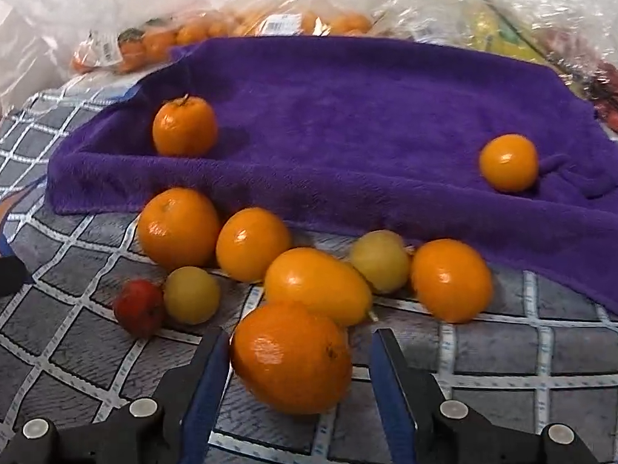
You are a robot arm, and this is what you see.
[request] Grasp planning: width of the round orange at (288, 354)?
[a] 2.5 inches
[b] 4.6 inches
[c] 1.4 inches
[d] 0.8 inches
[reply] [c]
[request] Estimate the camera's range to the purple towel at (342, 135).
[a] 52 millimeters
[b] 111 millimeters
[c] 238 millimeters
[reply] [c]
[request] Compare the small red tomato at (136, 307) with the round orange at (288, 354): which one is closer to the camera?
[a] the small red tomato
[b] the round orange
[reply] [b]
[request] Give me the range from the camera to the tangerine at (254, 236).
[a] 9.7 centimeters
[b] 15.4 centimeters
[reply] [b]
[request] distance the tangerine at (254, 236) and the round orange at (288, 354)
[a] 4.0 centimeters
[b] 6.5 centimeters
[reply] [b]
